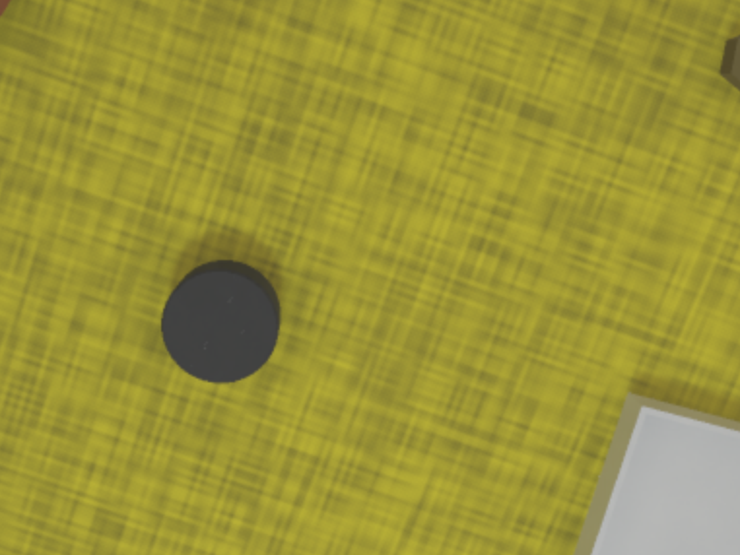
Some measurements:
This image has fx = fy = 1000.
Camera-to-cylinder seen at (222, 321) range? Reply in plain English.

The camera is 32.9 cm from the cylinder seen at (222, 321).

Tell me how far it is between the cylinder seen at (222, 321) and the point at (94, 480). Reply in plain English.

approx 8.3 cm

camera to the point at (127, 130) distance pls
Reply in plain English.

33.6 cm.

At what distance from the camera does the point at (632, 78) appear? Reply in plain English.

Somewhere near 34.2 cm.

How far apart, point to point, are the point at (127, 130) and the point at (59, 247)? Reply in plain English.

About 4.7 cm apart.

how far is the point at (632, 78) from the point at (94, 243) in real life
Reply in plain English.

It comes to 19.3 cm.

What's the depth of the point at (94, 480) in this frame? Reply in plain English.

It's 35.8 cm away.

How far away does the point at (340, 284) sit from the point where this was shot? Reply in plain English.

Somewhere near 34.9 cm.

